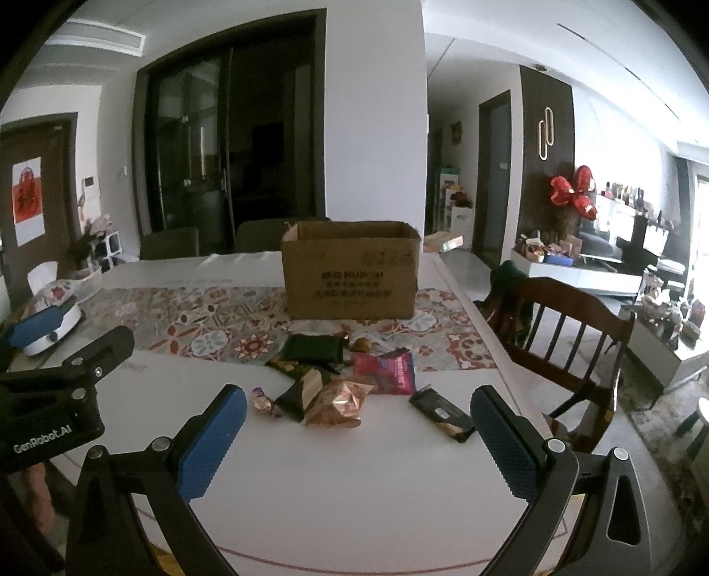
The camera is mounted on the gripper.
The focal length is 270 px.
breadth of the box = 22.8 cm
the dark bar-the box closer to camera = the dark bar
